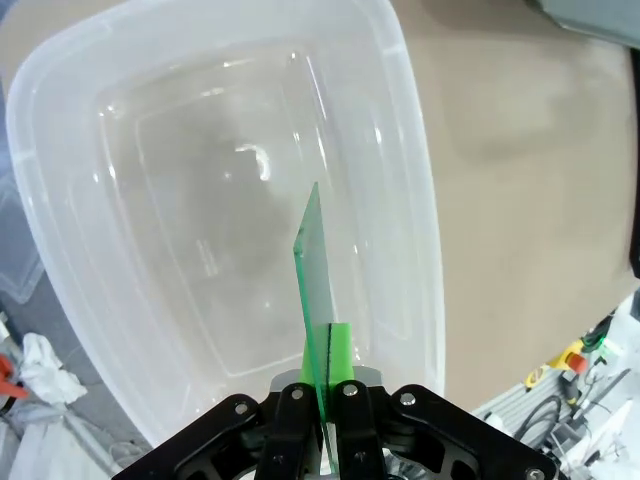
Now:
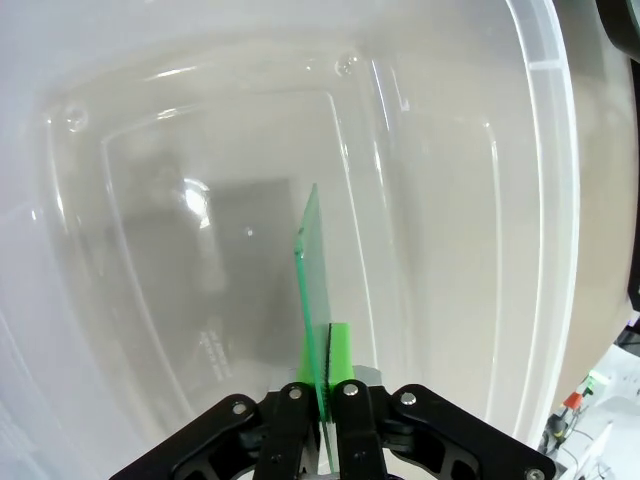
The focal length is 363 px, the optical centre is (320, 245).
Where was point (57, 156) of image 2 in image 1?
[107, 134]
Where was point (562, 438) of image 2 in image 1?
[576, 406]
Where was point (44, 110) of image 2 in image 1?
[98, 106]
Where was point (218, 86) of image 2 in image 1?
[202, 85]
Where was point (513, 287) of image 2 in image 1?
[400, 213]
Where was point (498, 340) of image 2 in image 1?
[401, 257]
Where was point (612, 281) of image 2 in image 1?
[604, 243]
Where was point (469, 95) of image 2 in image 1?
[359, 76]
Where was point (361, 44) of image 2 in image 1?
[301, 44]
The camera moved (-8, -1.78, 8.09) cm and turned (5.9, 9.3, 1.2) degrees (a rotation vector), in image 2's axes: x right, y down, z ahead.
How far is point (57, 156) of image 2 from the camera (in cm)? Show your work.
Match in image 1: (107, 134)
Lens distortion: too large to triangulate
Estimated depth ≈ 12.6 cm
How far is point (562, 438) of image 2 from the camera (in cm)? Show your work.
Match in image 1: (576, 406)
Lens distortion: too large to triangulate
Estimated depth ≈ 79.8 cm
